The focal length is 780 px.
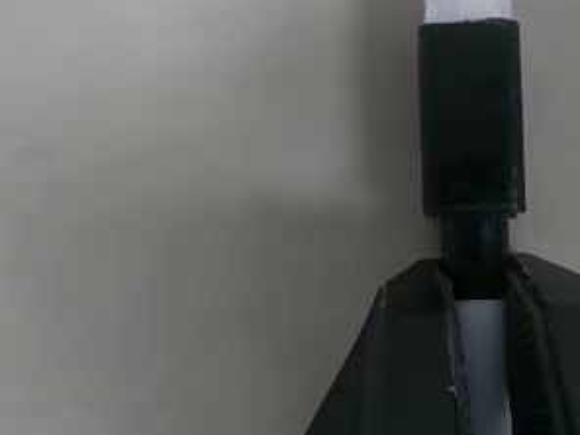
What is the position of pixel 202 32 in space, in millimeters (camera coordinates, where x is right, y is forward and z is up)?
(-11, 106, 25)

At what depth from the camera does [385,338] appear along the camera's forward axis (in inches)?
2.84

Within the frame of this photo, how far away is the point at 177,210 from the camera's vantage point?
106mm

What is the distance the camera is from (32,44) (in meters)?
0.11

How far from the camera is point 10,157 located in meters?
0.11

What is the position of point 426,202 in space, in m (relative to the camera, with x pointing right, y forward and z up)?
(0.016, 0.090, 0.002)

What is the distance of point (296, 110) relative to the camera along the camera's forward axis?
0.10 m

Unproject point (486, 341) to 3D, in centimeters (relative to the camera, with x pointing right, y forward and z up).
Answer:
(2.3, 8.7, -1.4)

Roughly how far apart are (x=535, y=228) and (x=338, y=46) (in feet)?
0.12

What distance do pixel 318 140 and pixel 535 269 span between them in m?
0.03

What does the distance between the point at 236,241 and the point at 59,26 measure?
0.04m

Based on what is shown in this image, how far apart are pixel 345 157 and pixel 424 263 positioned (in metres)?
0.02

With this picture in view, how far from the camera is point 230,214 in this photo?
10.4cm

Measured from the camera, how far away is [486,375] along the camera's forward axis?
87 mm

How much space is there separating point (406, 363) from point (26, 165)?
2.53 inches

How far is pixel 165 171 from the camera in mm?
106

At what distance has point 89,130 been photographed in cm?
10.8
